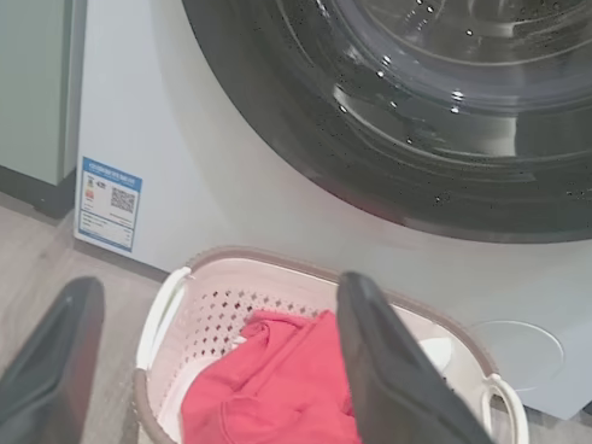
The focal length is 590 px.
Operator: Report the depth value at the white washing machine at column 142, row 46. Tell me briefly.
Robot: Roughly 533 millimetres from the viewpoint.
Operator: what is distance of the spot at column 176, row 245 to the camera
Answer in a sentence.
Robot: I'd estimate 669 millimetres.
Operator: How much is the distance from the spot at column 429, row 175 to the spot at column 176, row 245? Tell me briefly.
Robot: Roughly 305 millimetres.
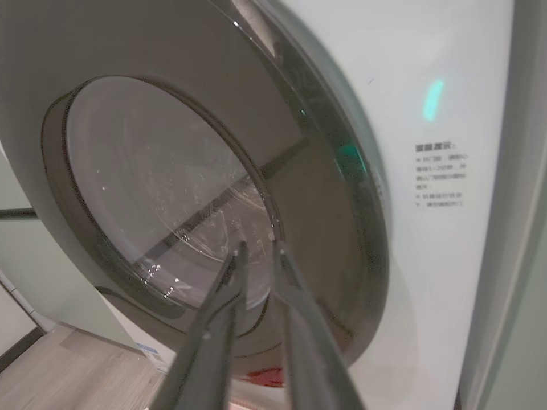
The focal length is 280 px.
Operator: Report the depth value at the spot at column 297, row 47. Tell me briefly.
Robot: Roughly 172 millimetres from the viewpoint.
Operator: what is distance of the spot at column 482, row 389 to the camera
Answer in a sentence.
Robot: I'd estimate 329 millimetres.
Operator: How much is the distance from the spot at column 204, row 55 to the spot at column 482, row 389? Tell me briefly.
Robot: Roughly 468 millimetres.
